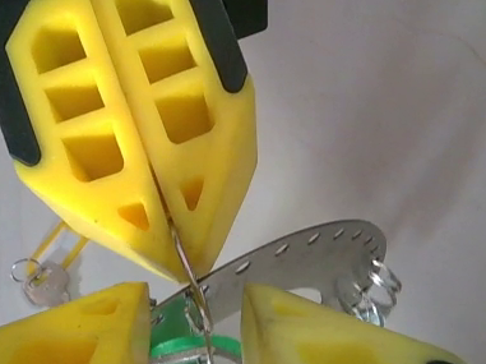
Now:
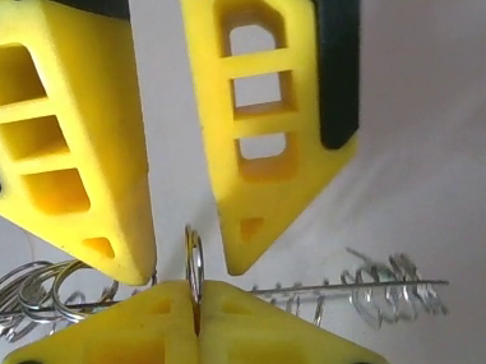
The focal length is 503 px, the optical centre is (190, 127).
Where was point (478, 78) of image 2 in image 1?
[457, 137]
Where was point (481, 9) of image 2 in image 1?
[439, 81]
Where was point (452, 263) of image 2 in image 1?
out of view
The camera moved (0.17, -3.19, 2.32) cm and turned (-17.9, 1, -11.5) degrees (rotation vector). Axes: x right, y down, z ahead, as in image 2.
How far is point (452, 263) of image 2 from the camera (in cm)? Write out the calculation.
In image 1: out of view, so can't triangulate
Depth by eye ≈ 27.2 cm
